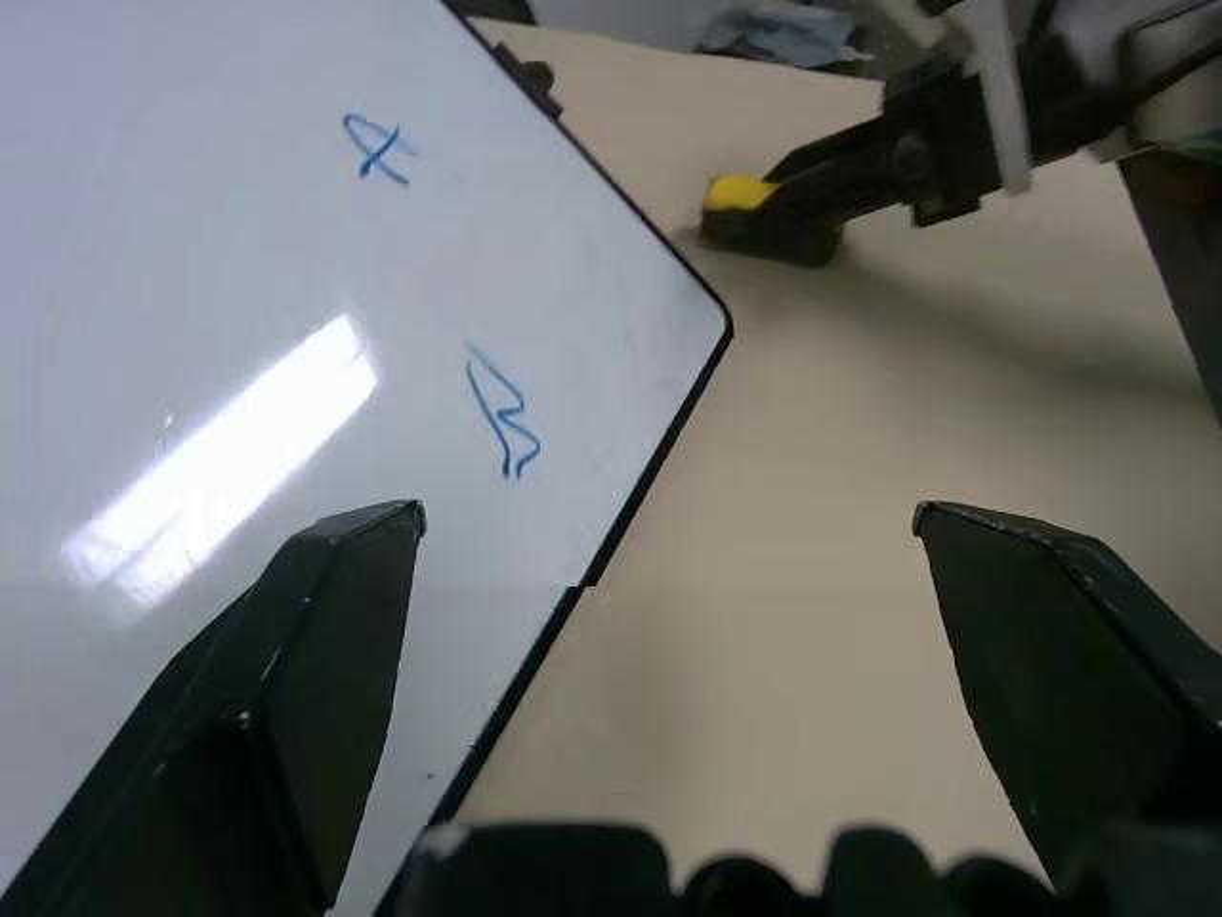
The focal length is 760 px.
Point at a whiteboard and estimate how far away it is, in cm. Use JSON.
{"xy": [319, 277], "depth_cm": 18.9}
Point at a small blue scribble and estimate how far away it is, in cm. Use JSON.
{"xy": [499, 419], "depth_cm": 20.7}
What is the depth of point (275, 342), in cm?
17.5
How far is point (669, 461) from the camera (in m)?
0.26
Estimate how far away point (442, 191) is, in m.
0.23
